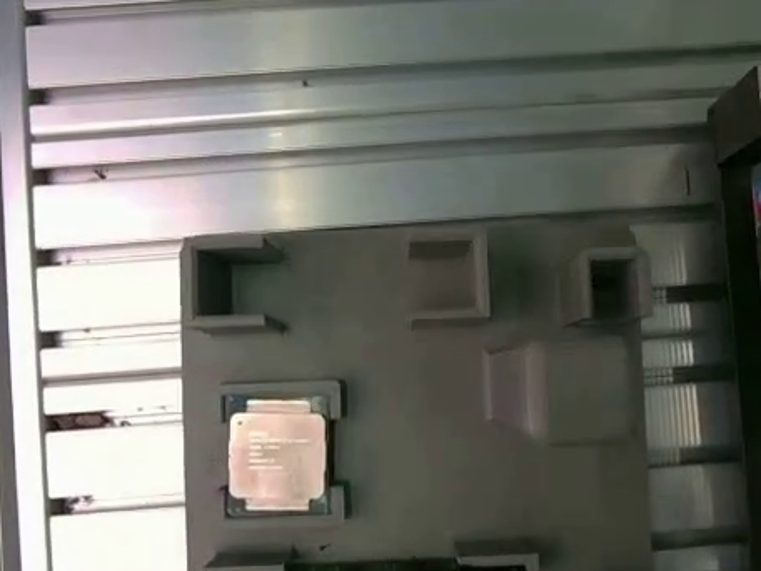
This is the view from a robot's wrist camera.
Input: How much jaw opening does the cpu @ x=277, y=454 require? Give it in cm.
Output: I'd say 4.3 centimeters.
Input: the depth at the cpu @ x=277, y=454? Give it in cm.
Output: Around 29.5 centimeters.
